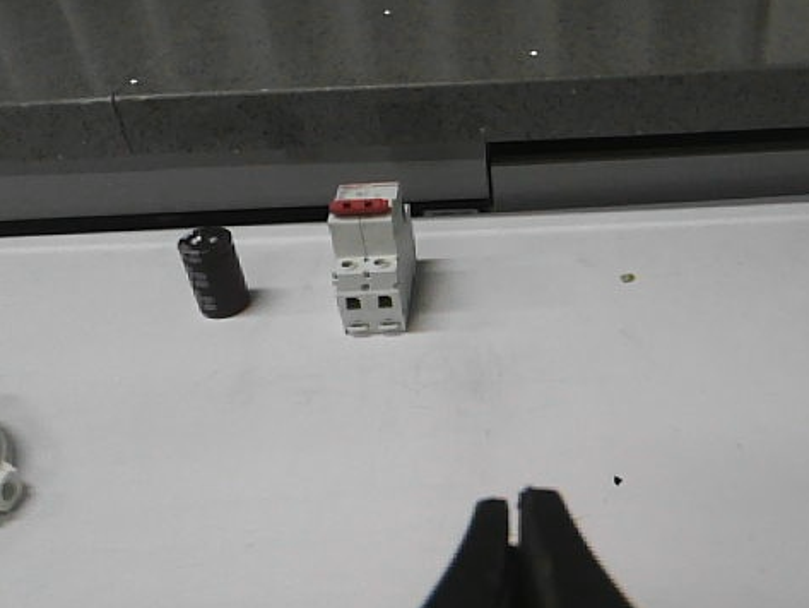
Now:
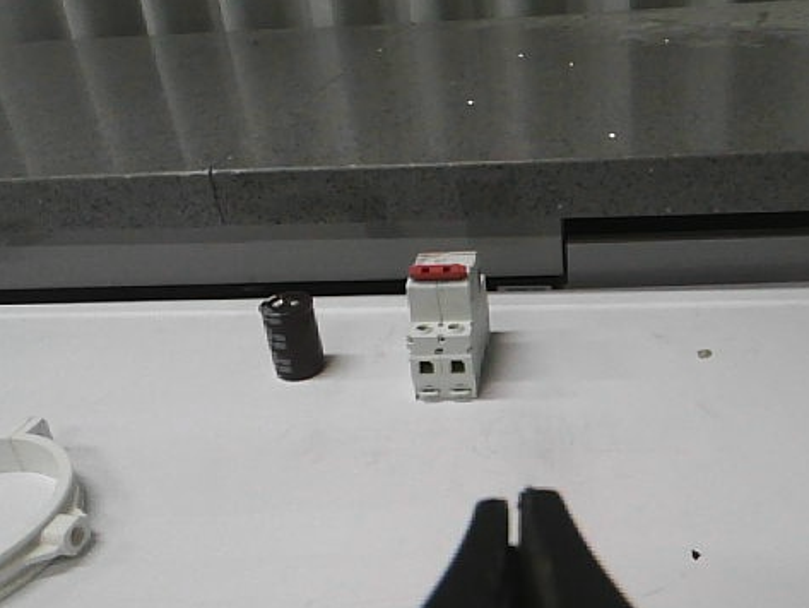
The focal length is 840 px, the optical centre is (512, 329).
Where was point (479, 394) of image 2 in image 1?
[408, 327]
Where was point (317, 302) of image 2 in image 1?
[236, 233]
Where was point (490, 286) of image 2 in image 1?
[415, 212]
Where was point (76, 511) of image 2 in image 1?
[4, 465]
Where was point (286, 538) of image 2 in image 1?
[222, 483]
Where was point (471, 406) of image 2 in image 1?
[400, 340]
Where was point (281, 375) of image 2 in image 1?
[205, 313]
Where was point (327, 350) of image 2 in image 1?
[251, 285]
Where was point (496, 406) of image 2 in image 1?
[426, 339]
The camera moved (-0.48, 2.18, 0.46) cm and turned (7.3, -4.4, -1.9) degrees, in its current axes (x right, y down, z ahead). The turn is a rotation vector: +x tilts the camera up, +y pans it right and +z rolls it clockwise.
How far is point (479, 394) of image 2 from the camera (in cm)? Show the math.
In image 1: (408, 327)
Lens distortion: small
With the camera's turn undone = (408, 327) rotated by (-7.3, 4.4, 1.9) degrees = (471, 432)
Disparity in y = 432 - 394 = 38 px
Pixels from centre = 432 - 329 = 103 px
Depth = (focal length · move down - pixels from centre · move ahead) / disparity = (840 · 2.18 - 103 · 0.46) / 38 = (1831.2 - 47.38) / 38 = 1783.82 / 38 = 46.9 cm
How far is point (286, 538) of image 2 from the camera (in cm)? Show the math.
In image 1: (222, 483)
Lens distortion: small
With the camera's turn undone = (222, 483) rotated by (-7.3, 4.4, 1.9) degrees = (278, 583)
Disparity in y = 583 - 538 = 45 px
Pixels from centre = 583 - 329 = 254 px
Depth = (focal length · move down - pixels from centre · move ahead) / disparity = (840 · 2.18 - 254 · 0.46) / 45 = (1831.2 - 116.84) / 45 = 1714.36 / 45 = 38.1 cm
